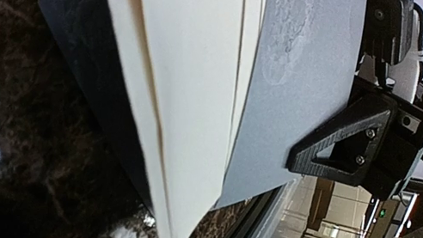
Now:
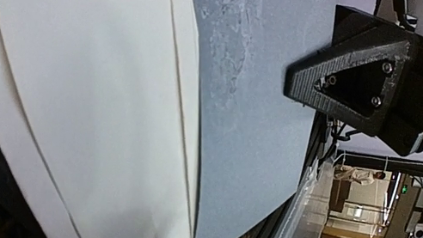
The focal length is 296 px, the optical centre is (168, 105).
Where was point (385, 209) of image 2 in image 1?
[362, 231]
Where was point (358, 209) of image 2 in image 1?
[335, 229]
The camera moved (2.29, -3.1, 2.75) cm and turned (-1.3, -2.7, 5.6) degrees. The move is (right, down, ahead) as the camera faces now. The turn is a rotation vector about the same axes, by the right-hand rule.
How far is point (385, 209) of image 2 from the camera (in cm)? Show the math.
Same point in image 1: (362, 231)
Lens distortion: too large to triangulate
Depth by eye ≈ 381.1 cm
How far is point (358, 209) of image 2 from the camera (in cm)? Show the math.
Same point in image 1: (335, 229)
Lens distortion: too large to triangulate
Depth by eye ≈ 412.0 cm
